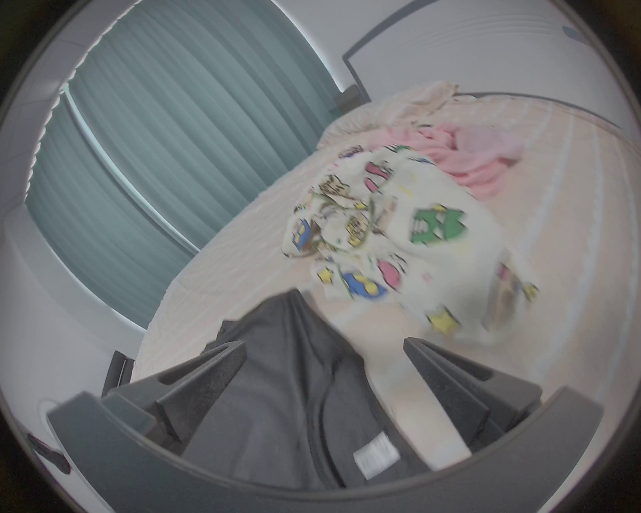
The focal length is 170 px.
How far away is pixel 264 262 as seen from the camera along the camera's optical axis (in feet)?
1.21

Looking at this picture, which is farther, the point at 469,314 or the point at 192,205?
the point at 192,205

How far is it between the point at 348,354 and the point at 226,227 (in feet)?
3.47

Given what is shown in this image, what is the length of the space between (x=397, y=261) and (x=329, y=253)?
9.4cm

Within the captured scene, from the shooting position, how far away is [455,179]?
0.17 m

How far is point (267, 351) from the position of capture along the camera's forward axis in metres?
0.18

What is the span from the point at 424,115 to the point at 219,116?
1301 millimetres

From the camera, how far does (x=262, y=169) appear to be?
4.058 feet

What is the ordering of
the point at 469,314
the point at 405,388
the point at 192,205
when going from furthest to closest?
1. the point at 192,205
2. the point at 405,388
3. the point at 469,314

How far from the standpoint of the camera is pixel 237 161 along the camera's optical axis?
1.14 metres

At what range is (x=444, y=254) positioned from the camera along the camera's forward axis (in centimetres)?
10.4

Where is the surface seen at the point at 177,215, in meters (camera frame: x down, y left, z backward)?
(-0.340, 1.176, -1.157)

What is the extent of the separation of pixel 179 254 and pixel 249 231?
124.5 cm

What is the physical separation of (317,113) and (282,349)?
1.61 meters

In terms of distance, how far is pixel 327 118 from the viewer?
3.987 feet

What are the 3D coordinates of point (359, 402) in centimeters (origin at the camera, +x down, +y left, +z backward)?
(11.9, -3.2, -11.4)

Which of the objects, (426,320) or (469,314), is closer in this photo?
(469,314)

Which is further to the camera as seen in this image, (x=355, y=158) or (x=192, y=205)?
(x=192, y=205)

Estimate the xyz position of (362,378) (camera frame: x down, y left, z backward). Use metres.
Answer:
(0.102, -0.035, -0.125)

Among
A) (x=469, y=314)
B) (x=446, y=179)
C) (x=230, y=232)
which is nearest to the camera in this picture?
(x=469, y=314)

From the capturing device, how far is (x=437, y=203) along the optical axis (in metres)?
0.13

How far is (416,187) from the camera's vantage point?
0.476 feet

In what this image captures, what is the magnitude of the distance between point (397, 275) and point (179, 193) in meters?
1.59
